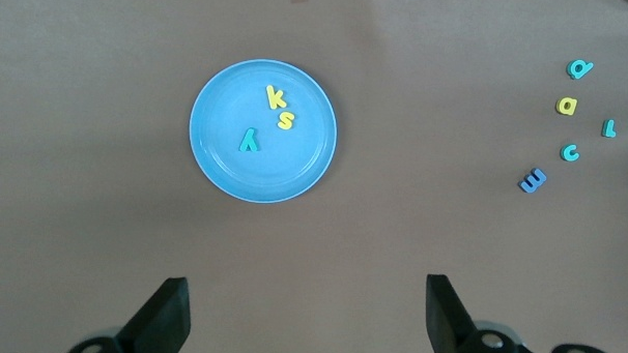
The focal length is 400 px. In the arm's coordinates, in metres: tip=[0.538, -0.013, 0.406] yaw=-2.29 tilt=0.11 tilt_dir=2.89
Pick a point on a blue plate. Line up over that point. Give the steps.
Blue plate: pixel (263, 143)
Where the gripper would land: (312, 122)
Gap right in the image ≈ -0.070 m
Gap up in the image ≈ -0.028 m
Image right, in the arm's axes = (cos(yaw), sin(yaw)) = (cos(-2.29), sin(-2.29)) = (-0.659, -0.752)
Image up, in the arm's axes = (-sin(yaw), cos(yaw)) = (0.752, -0.659)
Move = gap right · image right + gap up · image up = -0.070 · (-0.659, -0.752) + (-0.028) · (0.752, -0.659) = (0.025, 0.071) m
Target = tip + move = (0.538, -0.013) + (0.025, 0.071) = (0.563, 0.058) m
Length of the move = √(0.025² + 0.071²) = 0.075 m
Lined up before moving (within 0.02 m)? 0.075 ≥ 0.02, so no
